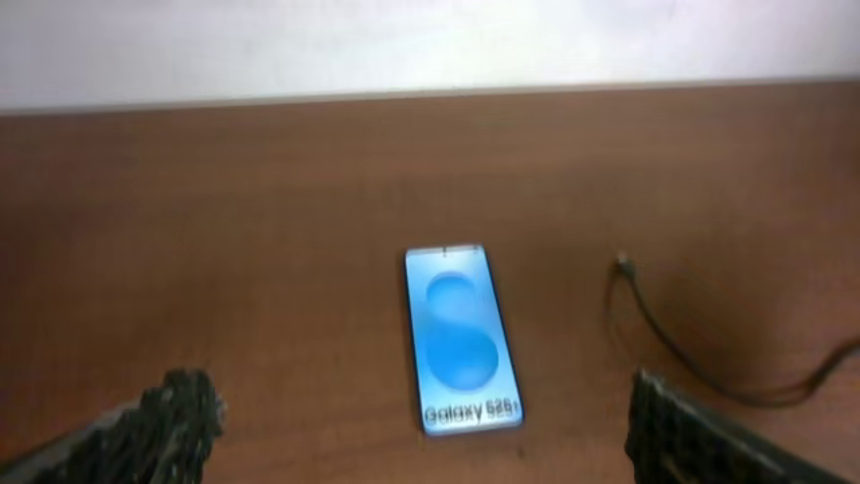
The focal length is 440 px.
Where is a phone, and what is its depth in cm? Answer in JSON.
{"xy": [464, 367], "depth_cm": 33.3}
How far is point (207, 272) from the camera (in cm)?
38.1
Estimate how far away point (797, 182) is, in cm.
49.2
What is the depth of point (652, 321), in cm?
37.3
